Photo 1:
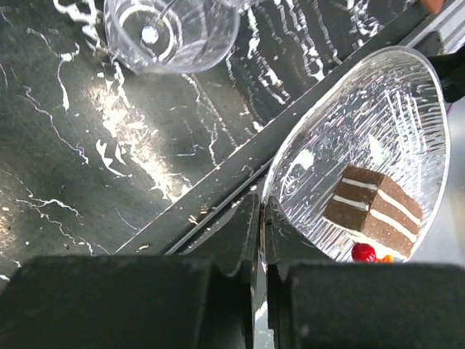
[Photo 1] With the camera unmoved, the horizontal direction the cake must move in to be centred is left.
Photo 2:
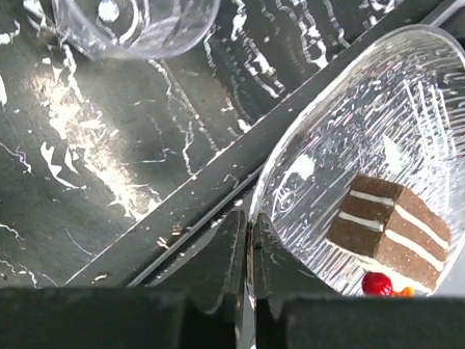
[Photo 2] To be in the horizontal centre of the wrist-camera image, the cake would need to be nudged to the left.
